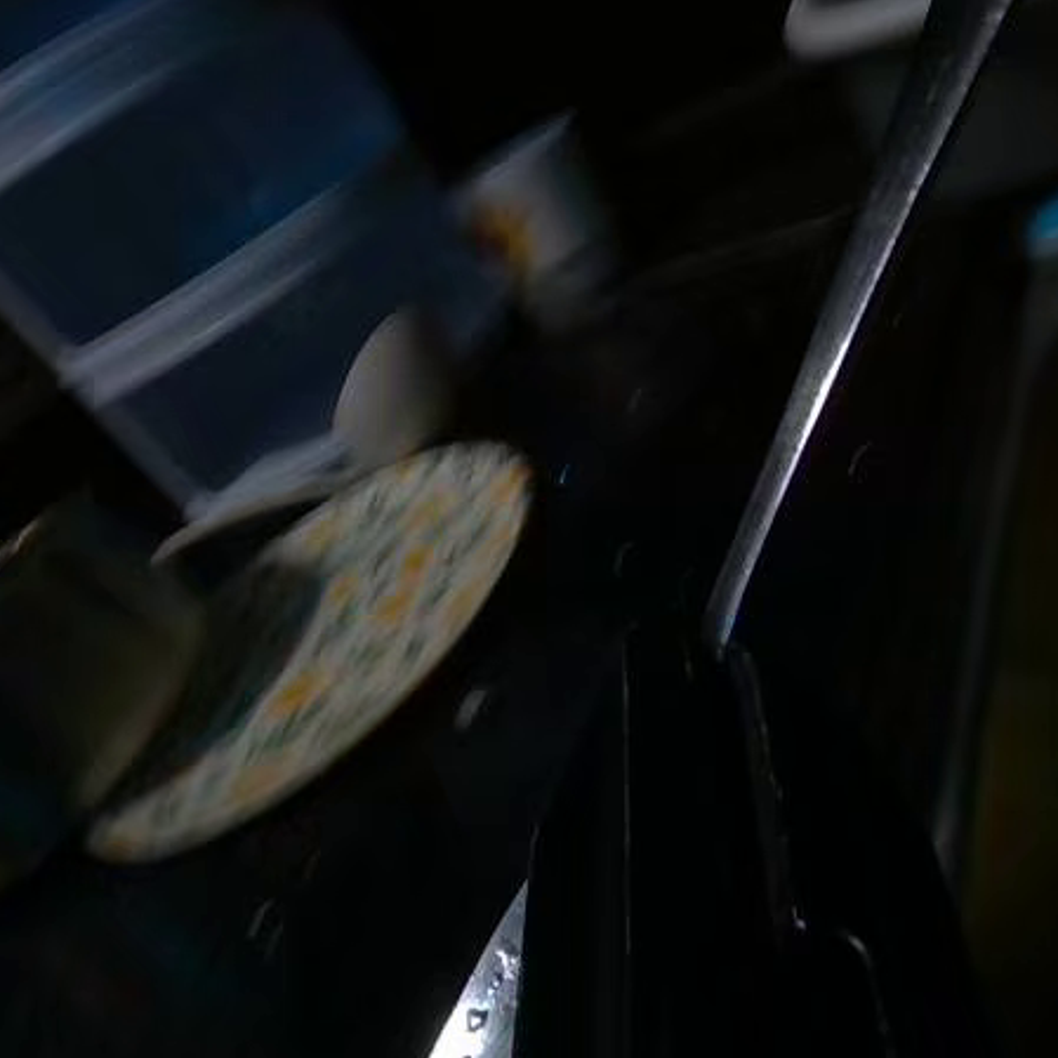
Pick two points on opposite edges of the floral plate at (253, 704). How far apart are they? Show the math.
Actual size ≈ 19.0 cm
Opposite edges: (101, 857), (508, 450)
Size in pixels = √((508 − 101)² + (857 − 450)²) = 576 px
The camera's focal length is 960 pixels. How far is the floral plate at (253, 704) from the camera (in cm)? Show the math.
Distance = focal length × actual size / size in pixels = 960 × 19.0 / 576 = 31.7 cm
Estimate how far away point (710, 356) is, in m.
0.370
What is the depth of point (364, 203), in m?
0.466
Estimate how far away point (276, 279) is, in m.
0.450
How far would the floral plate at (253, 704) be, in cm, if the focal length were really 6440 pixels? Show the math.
Distance = focal length × actual size / size in pixels = 6440 × 19.0 / 576 = 212.4 cm
